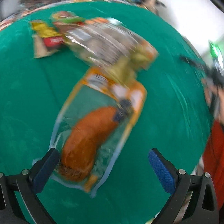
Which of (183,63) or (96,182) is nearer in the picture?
(96,182)

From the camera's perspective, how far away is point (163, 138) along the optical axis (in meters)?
0.161

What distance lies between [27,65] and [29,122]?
0.112 meters

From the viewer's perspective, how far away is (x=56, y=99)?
5.26 inches

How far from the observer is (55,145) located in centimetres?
11.6

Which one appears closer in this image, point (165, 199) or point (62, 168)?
point (62, 168)

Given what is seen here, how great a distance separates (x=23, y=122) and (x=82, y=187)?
122 millimetres

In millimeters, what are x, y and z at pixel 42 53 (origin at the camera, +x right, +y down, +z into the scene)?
(-118, -106, 135)

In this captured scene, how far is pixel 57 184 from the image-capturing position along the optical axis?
100 millimetres

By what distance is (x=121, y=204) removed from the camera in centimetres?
11.2

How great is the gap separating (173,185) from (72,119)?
0.429ft

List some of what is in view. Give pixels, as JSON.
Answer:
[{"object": "clear orange-edged sausage packet", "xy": [95, 131]}]

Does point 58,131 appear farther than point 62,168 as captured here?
Yes

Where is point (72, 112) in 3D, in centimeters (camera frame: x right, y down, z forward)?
(-5.3, 0.0, 13.4)

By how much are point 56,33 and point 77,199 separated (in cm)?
27.9

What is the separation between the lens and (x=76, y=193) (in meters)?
0.103

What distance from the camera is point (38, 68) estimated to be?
5.48 inches

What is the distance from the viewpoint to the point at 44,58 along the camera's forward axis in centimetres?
14.7
